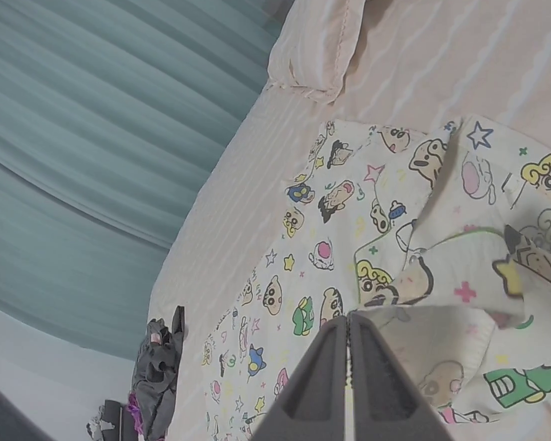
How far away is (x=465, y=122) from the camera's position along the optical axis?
0.588 ft

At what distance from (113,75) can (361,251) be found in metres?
1.73

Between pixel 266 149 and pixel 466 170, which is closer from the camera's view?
pixel 466 170

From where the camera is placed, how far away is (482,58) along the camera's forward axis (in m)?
0.20

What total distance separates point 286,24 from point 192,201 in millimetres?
1264

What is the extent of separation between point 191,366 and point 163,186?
1.34 meters

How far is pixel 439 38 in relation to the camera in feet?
0.87

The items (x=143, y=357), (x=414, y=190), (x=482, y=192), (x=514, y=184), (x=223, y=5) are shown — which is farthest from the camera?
(x=223, y=5)

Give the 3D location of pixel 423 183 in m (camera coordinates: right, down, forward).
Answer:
(0.131, -0.031, 0.204)

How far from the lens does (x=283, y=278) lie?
38.4cm

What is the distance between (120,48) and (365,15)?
4.716 ft

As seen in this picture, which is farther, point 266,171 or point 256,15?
point 256,15

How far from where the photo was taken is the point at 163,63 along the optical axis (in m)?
1.34

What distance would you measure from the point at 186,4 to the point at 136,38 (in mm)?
349

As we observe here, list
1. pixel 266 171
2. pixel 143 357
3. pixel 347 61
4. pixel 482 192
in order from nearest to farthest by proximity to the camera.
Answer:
pixel 482 192
pixel 347 61
pixel 266 171
pixel 143 357

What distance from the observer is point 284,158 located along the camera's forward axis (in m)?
0.56

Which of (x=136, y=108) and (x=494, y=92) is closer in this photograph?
(x=494, y=92)

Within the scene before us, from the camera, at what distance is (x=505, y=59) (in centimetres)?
16.7

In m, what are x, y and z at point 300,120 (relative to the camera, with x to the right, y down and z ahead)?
(0.051, -0.229, 0.568)

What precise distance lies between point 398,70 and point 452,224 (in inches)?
10.71

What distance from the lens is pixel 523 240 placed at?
0.11 m

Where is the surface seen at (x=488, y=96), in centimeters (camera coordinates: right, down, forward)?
(20.8, -12.2, 18.1)

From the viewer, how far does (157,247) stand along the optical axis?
188.7 centimetres
